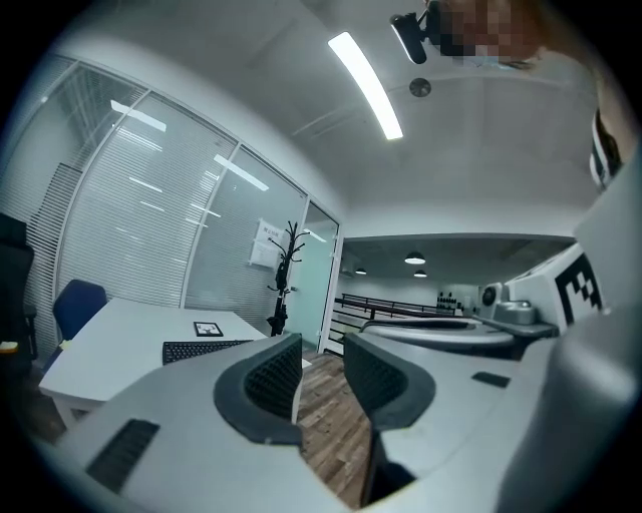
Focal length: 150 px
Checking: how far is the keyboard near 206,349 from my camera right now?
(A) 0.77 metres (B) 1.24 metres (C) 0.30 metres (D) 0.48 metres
D
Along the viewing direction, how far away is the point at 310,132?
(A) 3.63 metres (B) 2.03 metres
B
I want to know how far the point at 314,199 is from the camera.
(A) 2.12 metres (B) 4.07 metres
A
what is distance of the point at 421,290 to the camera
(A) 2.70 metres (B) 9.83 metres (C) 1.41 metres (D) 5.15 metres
D
